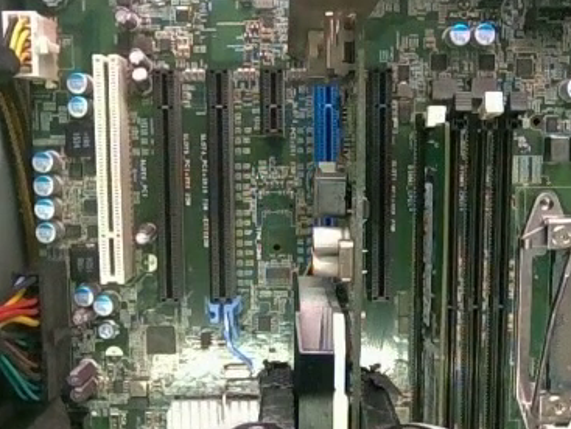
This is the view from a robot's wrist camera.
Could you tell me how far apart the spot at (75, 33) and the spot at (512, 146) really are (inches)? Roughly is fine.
Roughly 7 inches

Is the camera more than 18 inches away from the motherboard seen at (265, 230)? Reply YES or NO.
NO

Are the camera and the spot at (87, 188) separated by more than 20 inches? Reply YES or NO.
NO

